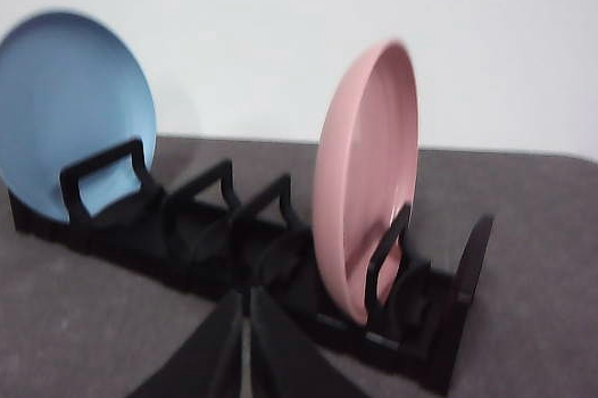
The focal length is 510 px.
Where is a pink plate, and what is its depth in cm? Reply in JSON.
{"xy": [364, 184], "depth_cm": 40.3}
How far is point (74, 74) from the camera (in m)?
0.505
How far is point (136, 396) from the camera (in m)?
0.079
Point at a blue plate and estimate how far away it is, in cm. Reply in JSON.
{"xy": [66, 93], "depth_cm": 50.0}
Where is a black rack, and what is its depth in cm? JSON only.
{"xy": [205, 248], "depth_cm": 44.8}
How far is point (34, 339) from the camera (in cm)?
36.8
